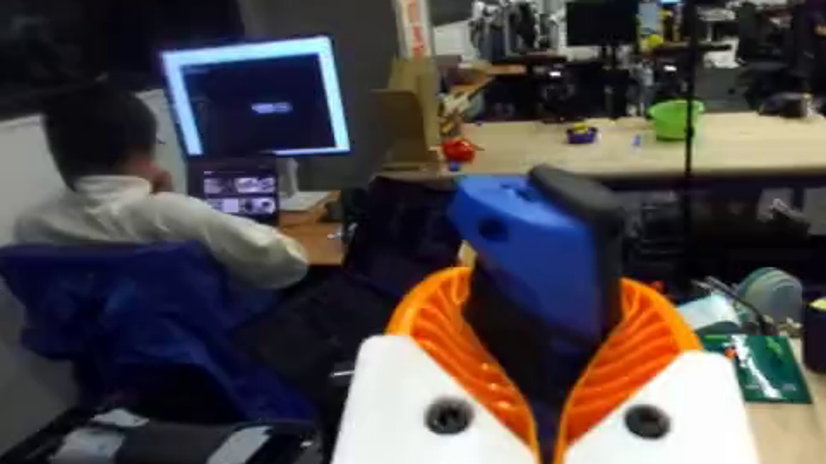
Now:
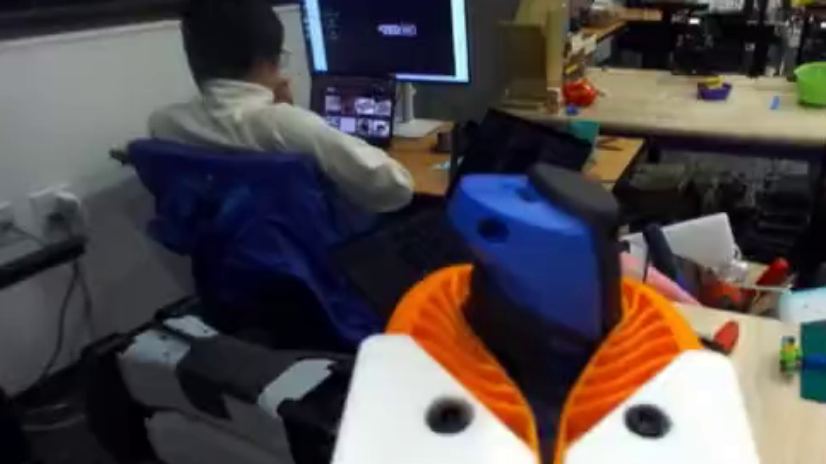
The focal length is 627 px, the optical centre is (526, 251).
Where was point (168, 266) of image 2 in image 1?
[42, 379]
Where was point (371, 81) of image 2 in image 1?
[250, 160]
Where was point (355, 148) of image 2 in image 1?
[244, 227]
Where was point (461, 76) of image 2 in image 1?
[342, 146]
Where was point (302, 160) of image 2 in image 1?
[189, 246]
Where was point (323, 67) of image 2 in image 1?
[197, 151]
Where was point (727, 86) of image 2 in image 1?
[593, 129]
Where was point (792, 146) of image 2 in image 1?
[658, 178]
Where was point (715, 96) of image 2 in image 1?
[584, 140]
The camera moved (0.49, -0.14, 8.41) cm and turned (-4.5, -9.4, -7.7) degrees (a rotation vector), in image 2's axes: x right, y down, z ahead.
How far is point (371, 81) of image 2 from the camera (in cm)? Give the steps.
Match in image 1: (250, 160)
Lens distortion: small
Without the rotation = (250, 160) rotated by (4.5, 9.4, 7.7) degrees = (379, 87)
Shift in x = 379 - 371 = 8 px, too small to triangulate
Estimated depth ≈ 199.0 cm
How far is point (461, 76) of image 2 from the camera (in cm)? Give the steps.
Match in image 1: (342, 146)
Lens distortion: small
Without the rotation = (342, 146) rotated by (4.5, 9.4, 7.7) degrees = (466, 82)
Shift in y = 82 - 76 = 6 px, too small to triangulate
Estimated depth ≈ 192.8 cm
